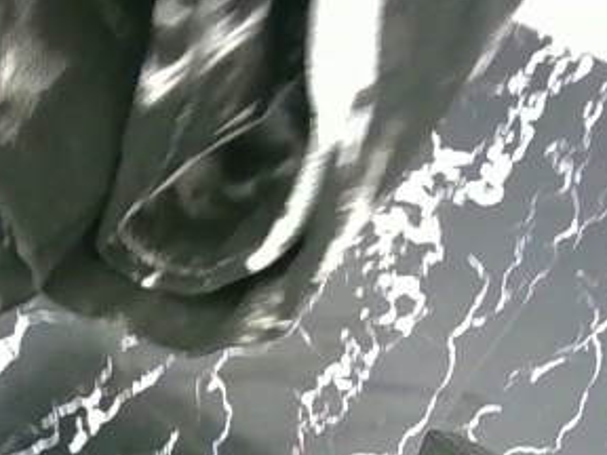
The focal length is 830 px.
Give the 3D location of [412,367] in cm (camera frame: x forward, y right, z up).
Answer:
(47.8, 6.1, -8.1)

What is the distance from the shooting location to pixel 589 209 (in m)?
0.593

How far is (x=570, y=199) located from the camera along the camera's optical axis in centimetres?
59.9

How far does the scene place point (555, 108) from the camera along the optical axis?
26.25 inches

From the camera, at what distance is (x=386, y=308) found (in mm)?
505

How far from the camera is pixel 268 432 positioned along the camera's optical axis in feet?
1.416

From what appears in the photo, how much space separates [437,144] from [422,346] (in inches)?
7.13

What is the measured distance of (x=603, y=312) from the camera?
531mm

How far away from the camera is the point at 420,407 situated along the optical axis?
460 mm

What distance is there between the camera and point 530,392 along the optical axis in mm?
479

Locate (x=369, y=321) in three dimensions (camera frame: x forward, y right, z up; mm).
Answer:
(496, 39, -56)

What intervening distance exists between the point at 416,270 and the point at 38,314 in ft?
0.763

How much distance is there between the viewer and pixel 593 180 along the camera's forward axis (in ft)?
2.018

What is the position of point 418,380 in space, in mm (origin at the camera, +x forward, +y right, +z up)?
(472, 64, -87)
